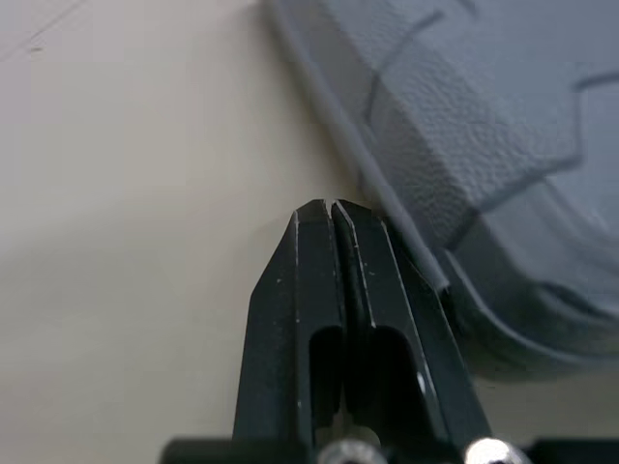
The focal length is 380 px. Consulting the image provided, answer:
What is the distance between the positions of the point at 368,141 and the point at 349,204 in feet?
0.047

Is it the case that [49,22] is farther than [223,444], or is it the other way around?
[49,22]

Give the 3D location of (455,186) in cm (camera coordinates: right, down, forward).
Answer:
(2.4, -0.7, 6.2)

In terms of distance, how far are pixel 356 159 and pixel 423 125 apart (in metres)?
0.020

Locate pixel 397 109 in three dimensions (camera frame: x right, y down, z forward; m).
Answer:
(0.017, -0.023, 0.071)

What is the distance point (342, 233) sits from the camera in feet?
0.228

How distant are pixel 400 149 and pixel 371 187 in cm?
1.2

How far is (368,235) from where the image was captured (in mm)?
67

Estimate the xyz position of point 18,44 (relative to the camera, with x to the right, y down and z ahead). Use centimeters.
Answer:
(-12.7, -8.2, 16.6)

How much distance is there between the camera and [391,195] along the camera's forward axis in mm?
74

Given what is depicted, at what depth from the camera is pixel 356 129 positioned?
83 mm

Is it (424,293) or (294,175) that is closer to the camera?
(424,293)

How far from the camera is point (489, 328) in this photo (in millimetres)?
61

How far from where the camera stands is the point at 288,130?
117 millimetres

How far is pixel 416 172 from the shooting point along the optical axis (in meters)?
0.068

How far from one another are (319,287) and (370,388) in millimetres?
18

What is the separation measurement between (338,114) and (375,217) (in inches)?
1.27

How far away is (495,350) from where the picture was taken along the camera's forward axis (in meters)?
0.064

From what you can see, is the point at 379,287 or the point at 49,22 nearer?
the point at 379,287

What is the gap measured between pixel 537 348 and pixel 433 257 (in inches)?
0.84

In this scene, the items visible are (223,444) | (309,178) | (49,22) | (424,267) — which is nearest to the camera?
(223,444)

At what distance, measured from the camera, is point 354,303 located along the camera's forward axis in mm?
61

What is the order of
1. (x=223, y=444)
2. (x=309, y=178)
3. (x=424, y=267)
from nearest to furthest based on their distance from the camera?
(x=223, y=444), (x=424, y=267), (x=309, y=178)
